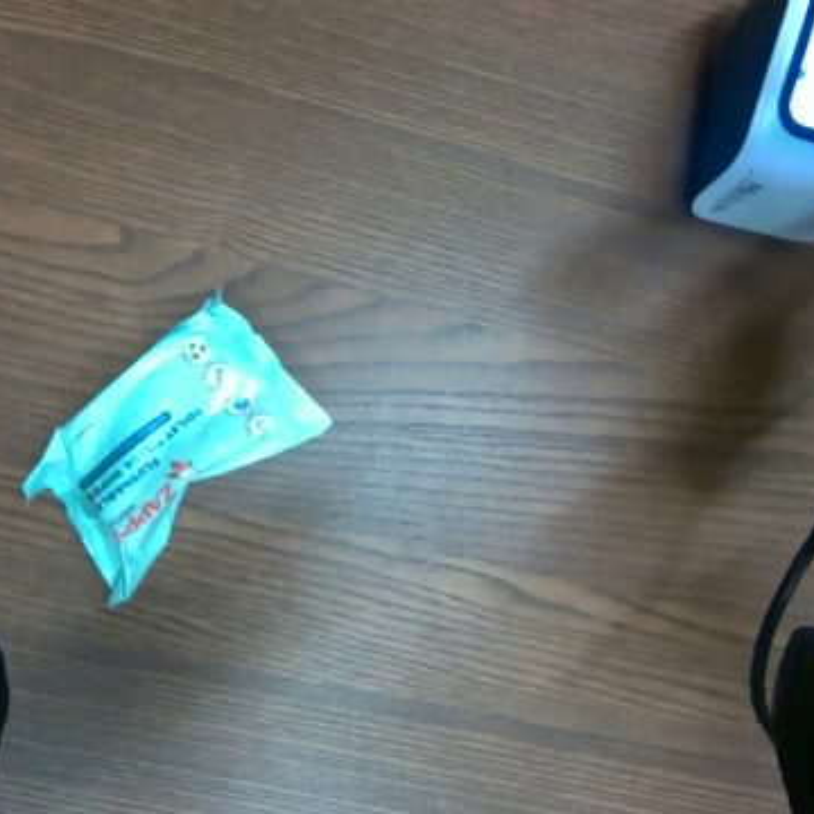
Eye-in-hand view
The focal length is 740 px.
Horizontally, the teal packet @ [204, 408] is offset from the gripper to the left.
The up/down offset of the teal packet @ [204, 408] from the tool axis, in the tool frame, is 7.2cm down.
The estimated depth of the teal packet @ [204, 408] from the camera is 32.8cm.
